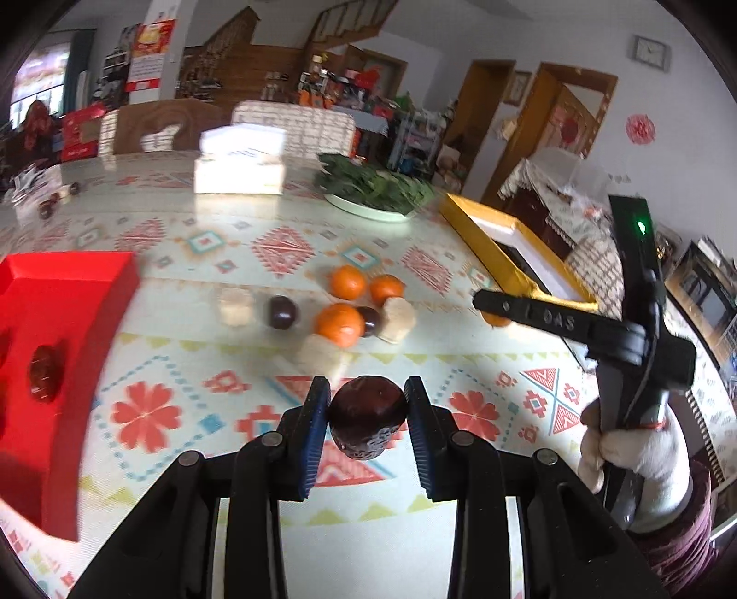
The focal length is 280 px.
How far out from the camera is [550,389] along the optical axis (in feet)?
0.84

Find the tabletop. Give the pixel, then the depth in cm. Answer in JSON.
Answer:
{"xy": [221, 257], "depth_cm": 26.1}

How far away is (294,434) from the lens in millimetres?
77

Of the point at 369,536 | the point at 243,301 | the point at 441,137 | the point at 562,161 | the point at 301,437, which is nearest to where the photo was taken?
the point at 301,437

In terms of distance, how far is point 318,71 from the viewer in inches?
79.03

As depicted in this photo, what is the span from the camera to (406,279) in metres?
0.33

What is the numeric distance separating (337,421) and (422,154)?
4.15 metres

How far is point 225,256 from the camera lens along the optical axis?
26.5 centimetres

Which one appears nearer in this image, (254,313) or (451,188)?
(254,313)

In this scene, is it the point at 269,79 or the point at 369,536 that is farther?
the point at 269,79

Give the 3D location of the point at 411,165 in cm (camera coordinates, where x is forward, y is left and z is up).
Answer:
(353.6, -60.3, 201.7)

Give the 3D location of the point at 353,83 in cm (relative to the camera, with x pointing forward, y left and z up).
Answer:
(228.1, 14.4, 240.1)

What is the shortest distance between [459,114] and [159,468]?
13.789 feet

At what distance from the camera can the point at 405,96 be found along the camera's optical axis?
12.025 ft

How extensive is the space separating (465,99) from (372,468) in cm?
417.4

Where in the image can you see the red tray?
[69, 295]

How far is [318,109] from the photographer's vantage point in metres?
0.74

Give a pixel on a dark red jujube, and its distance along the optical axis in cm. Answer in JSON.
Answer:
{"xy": [367, 417], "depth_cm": 9.9}

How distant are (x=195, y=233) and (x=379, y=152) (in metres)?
4.02

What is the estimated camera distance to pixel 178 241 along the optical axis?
261 millimetres
